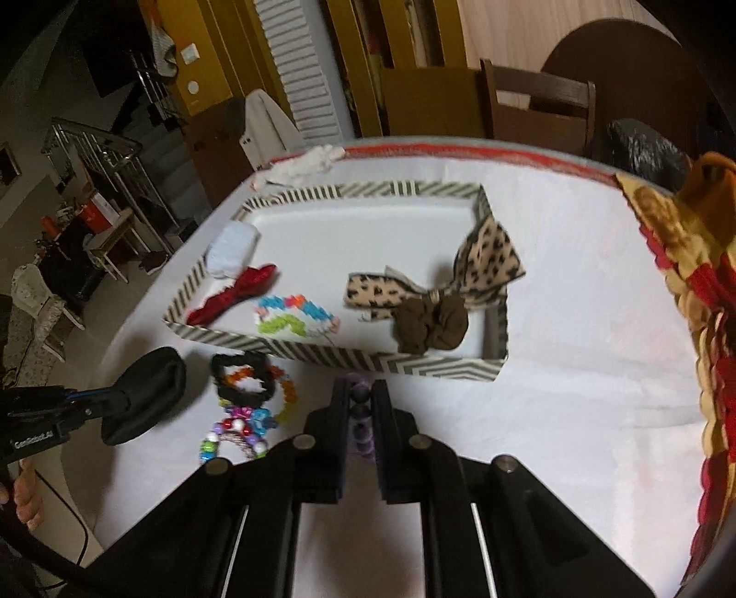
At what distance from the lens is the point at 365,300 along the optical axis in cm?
22.5

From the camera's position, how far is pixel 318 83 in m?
0.800

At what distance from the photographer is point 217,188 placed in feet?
3.414

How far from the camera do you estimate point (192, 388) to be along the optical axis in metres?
0.242

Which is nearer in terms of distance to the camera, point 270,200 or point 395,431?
point 395,431

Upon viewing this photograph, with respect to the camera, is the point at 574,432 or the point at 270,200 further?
the point at 270,200

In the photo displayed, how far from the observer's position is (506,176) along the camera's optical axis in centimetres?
35.5

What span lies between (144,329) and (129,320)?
0.219 ft

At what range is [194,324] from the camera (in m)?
0.254

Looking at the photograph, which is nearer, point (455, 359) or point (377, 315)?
point (455, 359)

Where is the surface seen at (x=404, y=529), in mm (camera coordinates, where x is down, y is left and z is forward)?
(141, -32, 143)

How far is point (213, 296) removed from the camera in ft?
0.942

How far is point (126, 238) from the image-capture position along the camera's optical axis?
7.007 ft

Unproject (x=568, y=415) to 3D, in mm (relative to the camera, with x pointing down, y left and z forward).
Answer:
(76, -162, 158)

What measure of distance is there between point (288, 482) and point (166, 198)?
8.814ft

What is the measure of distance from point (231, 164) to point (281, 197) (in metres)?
0.862

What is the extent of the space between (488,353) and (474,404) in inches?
1.59

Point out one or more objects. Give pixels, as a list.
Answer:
- metal stair railing (106, 152)
- white louvred door (295, 69)
- wooden chair (543, 106)
